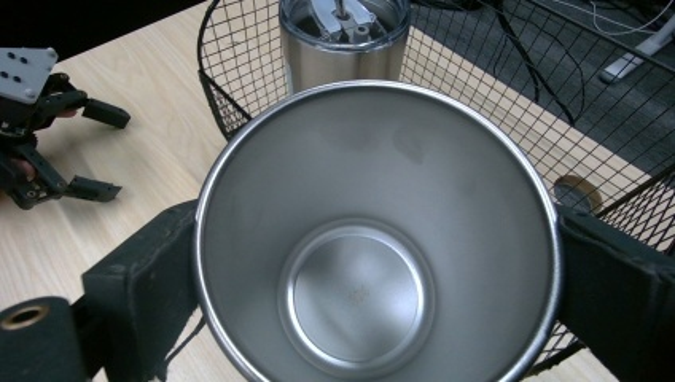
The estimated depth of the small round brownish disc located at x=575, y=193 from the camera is 0.37 m.
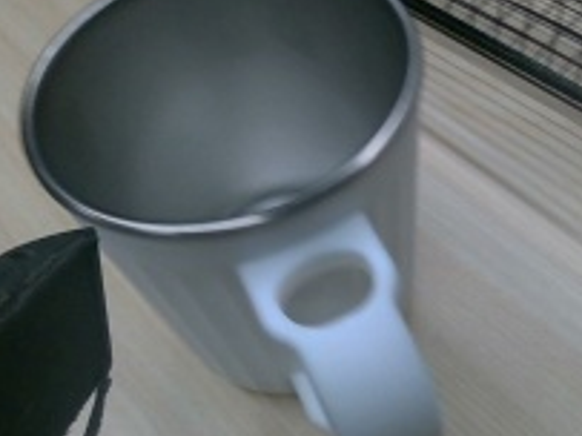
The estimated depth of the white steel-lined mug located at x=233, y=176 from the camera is 0.20 m.
